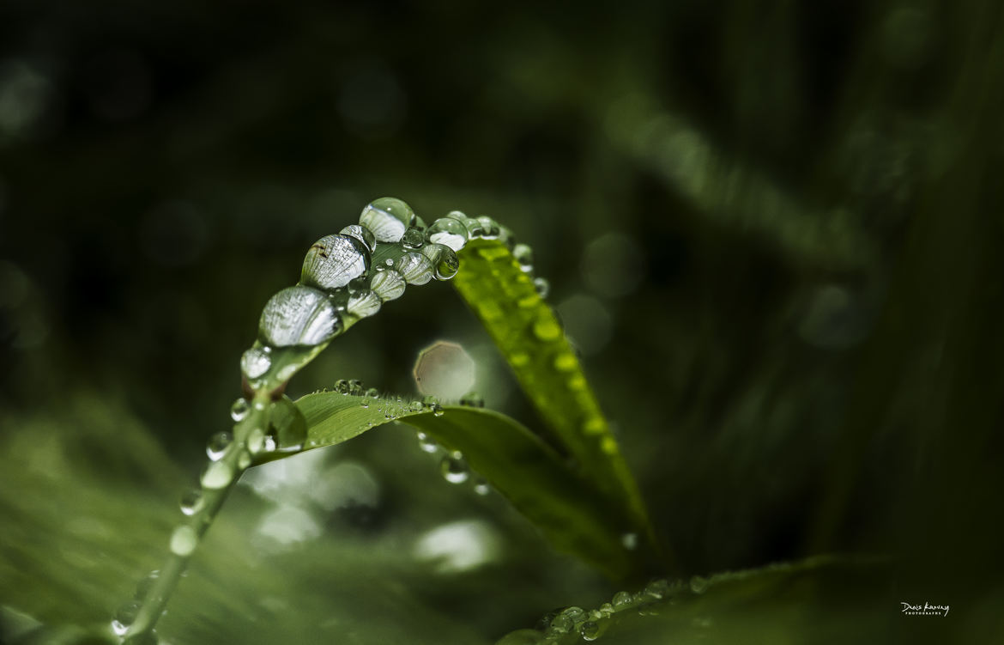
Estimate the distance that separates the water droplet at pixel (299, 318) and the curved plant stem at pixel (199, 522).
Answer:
About 0.01 metres.
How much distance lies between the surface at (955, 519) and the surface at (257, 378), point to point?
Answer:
That's roughly 0.04 metres.
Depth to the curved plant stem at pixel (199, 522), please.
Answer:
I'd say 0.05 metres.
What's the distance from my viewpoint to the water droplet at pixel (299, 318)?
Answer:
0.05 metres.
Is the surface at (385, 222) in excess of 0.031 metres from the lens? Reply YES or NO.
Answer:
YES
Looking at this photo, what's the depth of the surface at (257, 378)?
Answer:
Looks like 0.05 metres.
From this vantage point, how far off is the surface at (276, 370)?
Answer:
Roughly 0.05 metres from the viewpoint.
